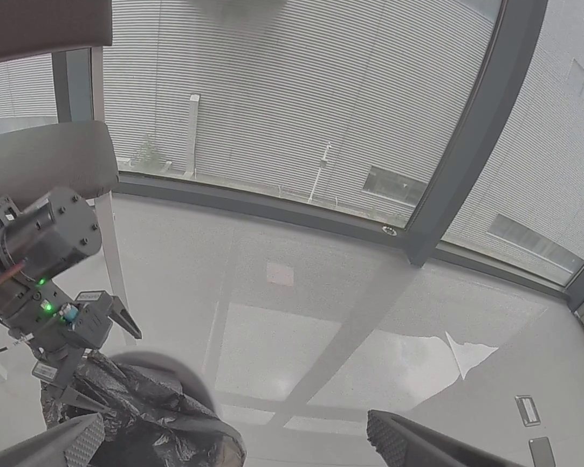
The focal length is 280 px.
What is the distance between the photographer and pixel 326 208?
4.144 feet

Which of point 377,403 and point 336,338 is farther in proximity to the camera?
point 336,338

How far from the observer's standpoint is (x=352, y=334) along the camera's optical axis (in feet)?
2.64

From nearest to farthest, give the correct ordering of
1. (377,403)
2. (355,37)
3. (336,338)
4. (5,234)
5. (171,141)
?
(5,234) < (377,403) < (336,338) < (355,37) < (171,141)

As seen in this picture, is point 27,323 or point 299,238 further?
point 299,238

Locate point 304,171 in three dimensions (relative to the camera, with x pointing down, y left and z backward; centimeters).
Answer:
(-25.8, -5.4, -116.9)

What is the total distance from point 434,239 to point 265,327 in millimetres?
840

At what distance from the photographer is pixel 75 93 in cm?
75.0

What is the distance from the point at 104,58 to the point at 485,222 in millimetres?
1804

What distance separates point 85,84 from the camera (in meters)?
0.75

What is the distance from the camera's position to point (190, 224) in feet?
3.34

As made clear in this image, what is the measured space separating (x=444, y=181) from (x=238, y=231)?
85.6 cm

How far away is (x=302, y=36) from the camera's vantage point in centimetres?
88.9

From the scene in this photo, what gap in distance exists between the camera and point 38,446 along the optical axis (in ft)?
0.12

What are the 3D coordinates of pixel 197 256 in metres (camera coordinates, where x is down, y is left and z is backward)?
(0.072, 0.311, -0.887)

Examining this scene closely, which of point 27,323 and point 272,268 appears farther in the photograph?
point 272,268

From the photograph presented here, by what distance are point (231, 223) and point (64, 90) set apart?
2.635 ft

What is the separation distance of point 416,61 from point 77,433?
1.24m

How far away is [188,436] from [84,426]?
0.28 meters

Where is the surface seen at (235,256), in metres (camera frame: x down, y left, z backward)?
(0.075, 0.191, -0.945)

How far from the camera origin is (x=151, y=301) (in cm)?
68.7

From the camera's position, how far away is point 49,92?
779 mm

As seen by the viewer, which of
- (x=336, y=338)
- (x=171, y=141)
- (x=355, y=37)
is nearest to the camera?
(x=336, y=338)
